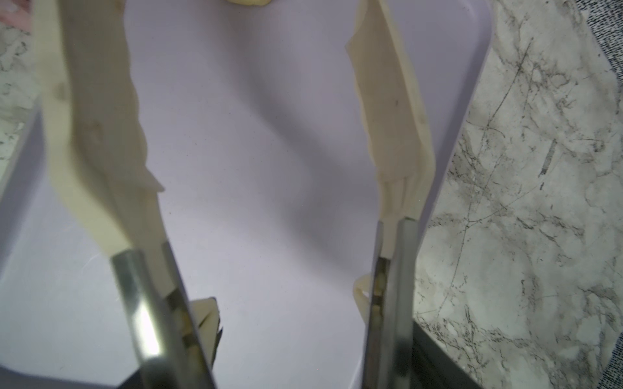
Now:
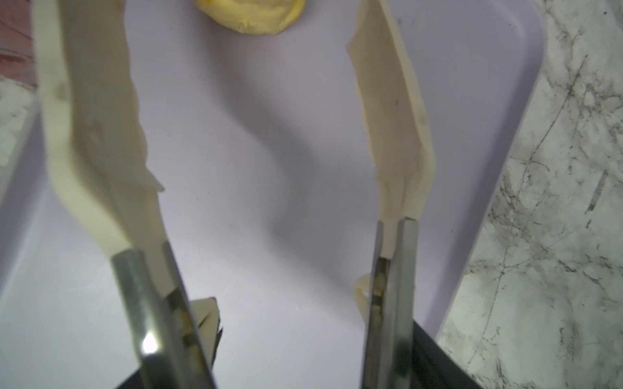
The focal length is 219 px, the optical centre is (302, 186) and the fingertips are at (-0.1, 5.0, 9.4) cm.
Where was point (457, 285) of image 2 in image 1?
[425, 232]
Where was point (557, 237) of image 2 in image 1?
[515, 197]
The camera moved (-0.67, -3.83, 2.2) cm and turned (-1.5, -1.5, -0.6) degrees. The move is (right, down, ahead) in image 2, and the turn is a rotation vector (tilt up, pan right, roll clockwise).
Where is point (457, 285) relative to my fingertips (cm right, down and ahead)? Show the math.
Same point in image 1: (425, 232)
Lens distortion: small
Corrected for the turn = (425, 232) rotated by (1.5, 1.5, 0.6) degrees = (432, 228)
Shift in y = 228 - 285 = -57 px
Pixels from centre = 228 - 186 = 42 px
Depth = (focal length · move down - pixels from centre · move ahead) / shift = (219 · (-3.83) - 42 · 2.2) / (-57) = (-838.77 - 92.4) / (-57) = -931.17 / (-57) = 16.3 cm
Right of the camera ≈ 11.6 cm
Down from the camera ≈ 6.9 cm
Offset = (right, down, depth) - fingertips = (11.6, 6.9, 16.3) - (-0.1, 5.0, 9.4) = (11.7, 1.9, 6.9) cm
Between the fingers? no
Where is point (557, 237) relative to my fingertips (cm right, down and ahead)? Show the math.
Same point in image 1: (515, 197)
Lens distortion: small
Corrected for the turn = (515, 197) rotated by (1.5, 1.5, 0.6) degrees = (526, 194)
Shift in y = 194 - 237 = -43 px
Pixels from centre = 194 - 186 = 8 px
Depth = (focal length · move down - pixels from centre · move ahead) / shift = (219 · (-3.83) - 8 · 2.2) / (-43) = (-838.77 - 17.6) / (-43) = -856.37 / (-43) = 19.9 cm
Right of the camera ≈ 23.4 cm
Down from the camera ≈ 4.4 cm
Offset = (right, down, depth) - fingertips = (23.4, 4.4, 19.9) - (-0.1, 5.0, 9.4) = (23.5, -0.6, 10.5) cm
Between the fingers? no
